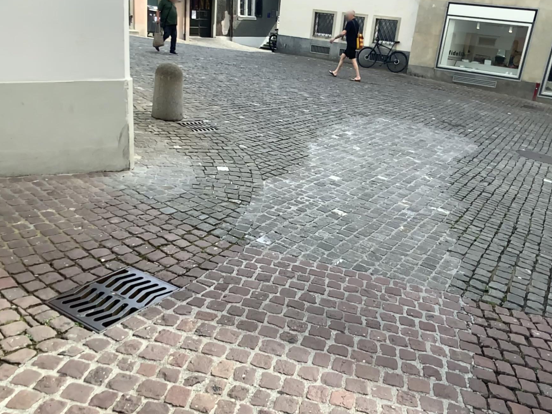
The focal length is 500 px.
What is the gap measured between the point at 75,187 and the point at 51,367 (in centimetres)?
206

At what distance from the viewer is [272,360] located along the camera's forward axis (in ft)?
7.25

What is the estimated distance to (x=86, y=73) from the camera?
12.6 ft

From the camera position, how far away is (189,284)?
2747mm

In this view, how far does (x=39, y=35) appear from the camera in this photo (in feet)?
11.7

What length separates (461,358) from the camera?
2.46 metres

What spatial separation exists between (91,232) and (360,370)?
6.16 feet

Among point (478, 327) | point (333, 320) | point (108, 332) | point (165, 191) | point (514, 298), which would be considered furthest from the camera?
point (165, 191)

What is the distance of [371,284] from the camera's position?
10.0 feet

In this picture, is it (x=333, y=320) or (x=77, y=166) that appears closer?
(x=333, y=320)

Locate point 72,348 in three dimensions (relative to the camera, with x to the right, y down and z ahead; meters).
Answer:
(-0.85, 0.60, 2.12)

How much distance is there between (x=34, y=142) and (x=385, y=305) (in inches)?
110

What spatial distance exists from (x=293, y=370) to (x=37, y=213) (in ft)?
6.79

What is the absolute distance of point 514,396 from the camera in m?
2.25

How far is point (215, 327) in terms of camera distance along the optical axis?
7.84 ft

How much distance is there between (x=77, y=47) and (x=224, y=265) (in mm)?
2070

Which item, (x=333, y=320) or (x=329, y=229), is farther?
(x=329, y=229)

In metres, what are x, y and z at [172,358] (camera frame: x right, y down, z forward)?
(-0.44, 0.64, 2.14)

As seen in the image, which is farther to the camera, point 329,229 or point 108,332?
point 329,229

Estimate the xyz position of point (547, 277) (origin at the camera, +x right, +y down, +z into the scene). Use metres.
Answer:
(1.98, 0.51, 3.66)

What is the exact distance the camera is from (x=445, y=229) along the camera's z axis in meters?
4.25

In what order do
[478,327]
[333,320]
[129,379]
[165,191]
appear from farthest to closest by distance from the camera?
[165,191] → [478,327] → [333,320] → [129,379]

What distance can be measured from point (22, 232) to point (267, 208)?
178cm
